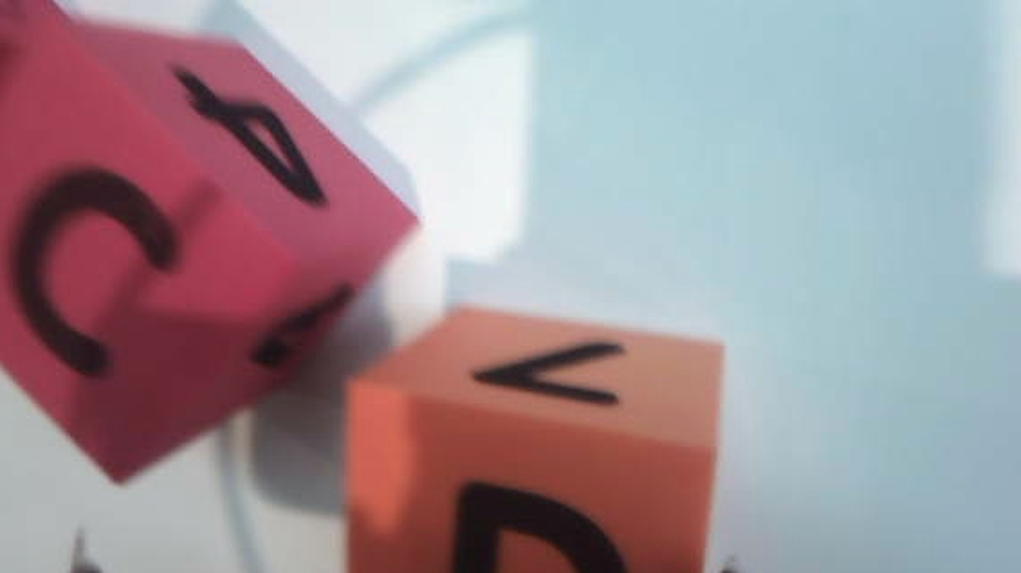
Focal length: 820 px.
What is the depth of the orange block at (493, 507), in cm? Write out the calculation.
Physical size: about 4.8 cm
Edges: (350, 507), (709, 507)
Apparent size = 709 - 350 = 359 px
Depth = focal length * physical size / apparent size = 820 * 4.8 / 359 = 11.0 cm
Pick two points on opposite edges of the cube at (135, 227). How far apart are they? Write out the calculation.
Physical size: about 6.8 cm
Edges: (2, 360), (280, 83)
Apparent size = sqrt((280 - 2)^2 + (360 - 83)^2) = 392 px
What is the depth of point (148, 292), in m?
0.120
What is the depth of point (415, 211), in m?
0.160
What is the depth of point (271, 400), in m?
0.177
